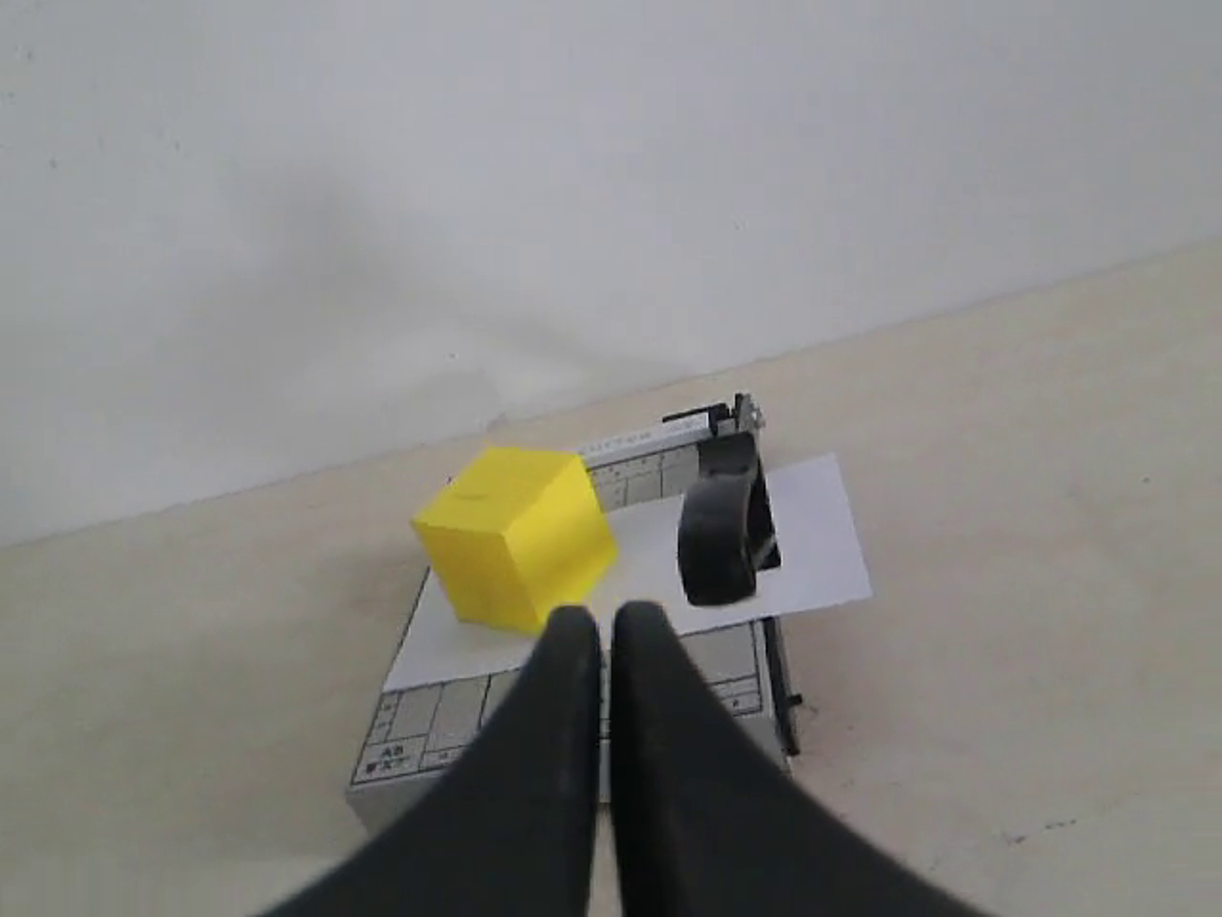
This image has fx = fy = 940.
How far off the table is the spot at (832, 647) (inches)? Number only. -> 0
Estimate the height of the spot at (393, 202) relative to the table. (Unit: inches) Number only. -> 7
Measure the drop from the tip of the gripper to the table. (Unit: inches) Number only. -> 9
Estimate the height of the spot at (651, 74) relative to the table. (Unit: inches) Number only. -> 8
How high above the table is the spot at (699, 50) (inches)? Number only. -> 8
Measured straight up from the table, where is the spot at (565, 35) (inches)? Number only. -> 10
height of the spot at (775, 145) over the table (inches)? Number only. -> 6
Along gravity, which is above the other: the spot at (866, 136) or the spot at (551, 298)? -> spot at (866, 136)
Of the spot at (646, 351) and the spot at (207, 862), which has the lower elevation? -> spot at (207, 862)
